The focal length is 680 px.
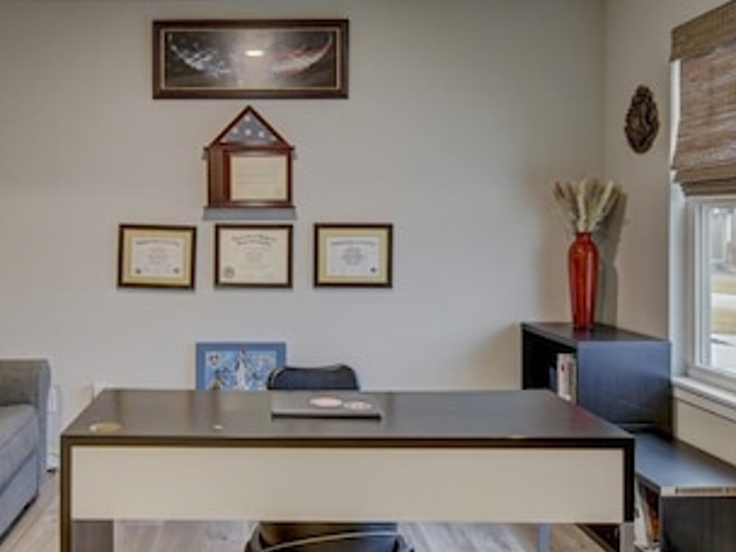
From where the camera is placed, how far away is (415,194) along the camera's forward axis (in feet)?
12.0

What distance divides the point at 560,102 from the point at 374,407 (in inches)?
90.7

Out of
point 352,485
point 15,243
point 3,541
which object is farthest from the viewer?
point 15,243

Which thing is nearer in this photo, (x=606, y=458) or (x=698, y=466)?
(x=606, y=458)

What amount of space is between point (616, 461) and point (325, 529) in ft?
3.13

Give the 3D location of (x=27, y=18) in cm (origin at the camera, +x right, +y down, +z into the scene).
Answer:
(-181, -138, 327)

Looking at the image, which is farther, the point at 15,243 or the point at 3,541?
the point at 15,243

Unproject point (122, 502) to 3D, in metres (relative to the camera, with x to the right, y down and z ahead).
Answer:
(-0.66, 0.60, 1.75)

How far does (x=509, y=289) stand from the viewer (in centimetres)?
375

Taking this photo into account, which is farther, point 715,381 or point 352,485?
point 715,381

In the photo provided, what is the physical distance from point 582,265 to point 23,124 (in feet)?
9.70

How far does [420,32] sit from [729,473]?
238cm

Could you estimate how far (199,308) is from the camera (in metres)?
3.52

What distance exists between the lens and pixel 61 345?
3427 mm

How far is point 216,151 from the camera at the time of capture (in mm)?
3431

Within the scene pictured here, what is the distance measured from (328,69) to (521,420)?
7.13 ft

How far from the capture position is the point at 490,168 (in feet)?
12.1

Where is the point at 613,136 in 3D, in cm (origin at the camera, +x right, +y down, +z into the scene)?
(122, -73, 371)

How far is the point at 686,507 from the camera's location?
2702mm

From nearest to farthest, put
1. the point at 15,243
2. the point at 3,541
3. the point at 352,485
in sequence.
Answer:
1. the point at 352,485
2. the point at 3,541
3. the point at 15,243

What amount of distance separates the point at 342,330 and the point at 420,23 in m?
1.67

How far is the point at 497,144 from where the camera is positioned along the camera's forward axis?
145 inches

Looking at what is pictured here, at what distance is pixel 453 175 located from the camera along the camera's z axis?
3670 mm
